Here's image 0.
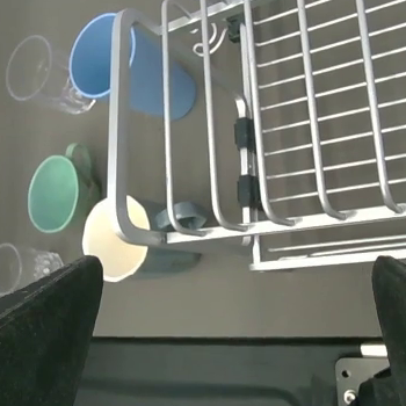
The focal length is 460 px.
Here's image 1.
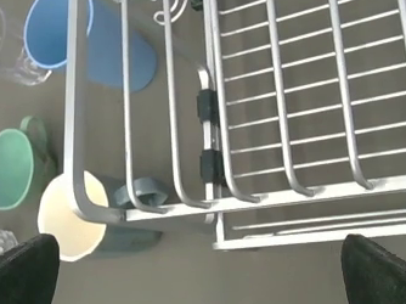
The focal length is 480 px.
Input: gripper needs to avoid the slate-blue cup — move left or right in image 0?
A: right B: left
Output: A
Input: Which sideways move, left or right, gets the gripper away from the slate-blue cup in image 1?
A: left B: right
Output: B
